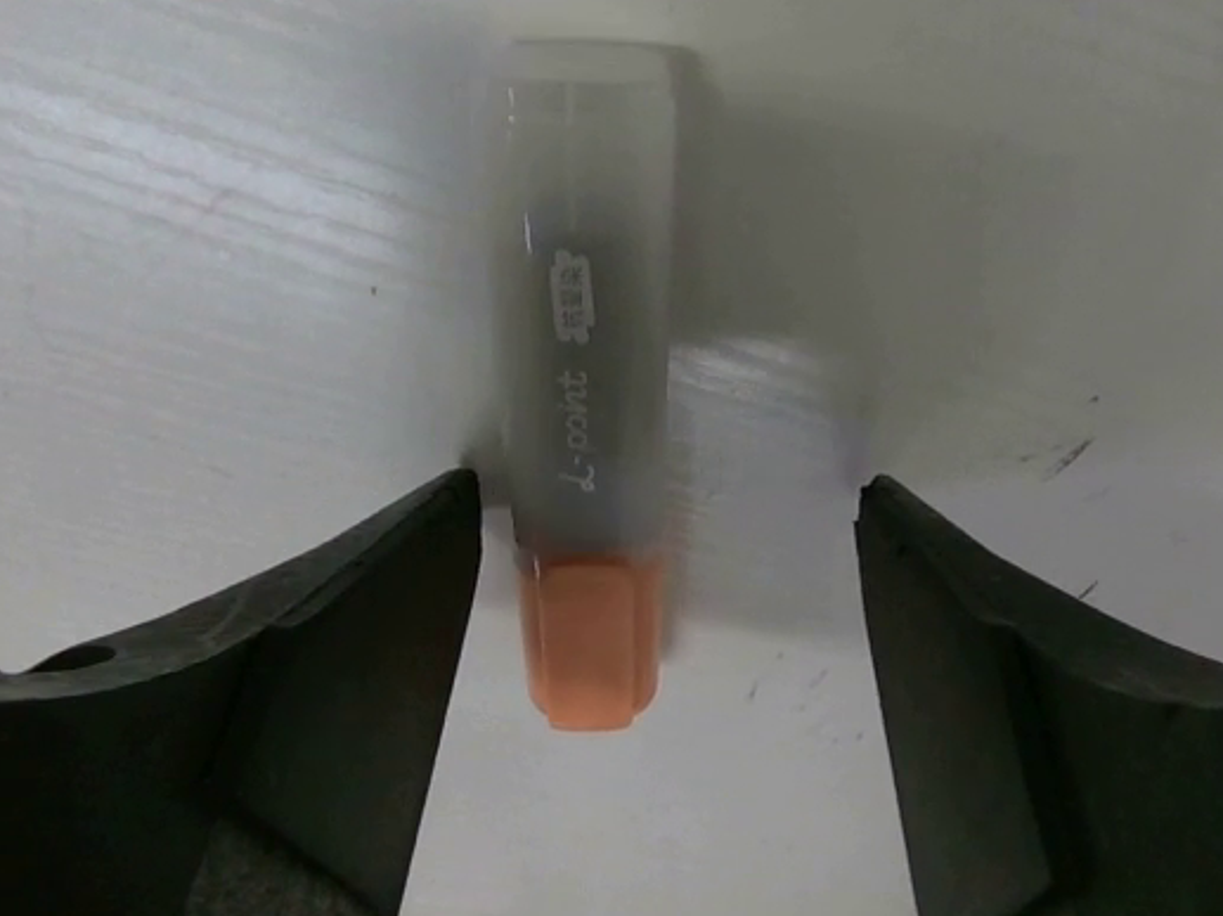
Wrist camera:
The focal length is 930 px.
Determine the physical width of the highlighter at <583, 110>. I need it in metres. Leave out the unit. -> 0.023
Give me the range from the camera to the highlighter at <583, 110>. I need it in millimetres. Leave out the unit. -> 111
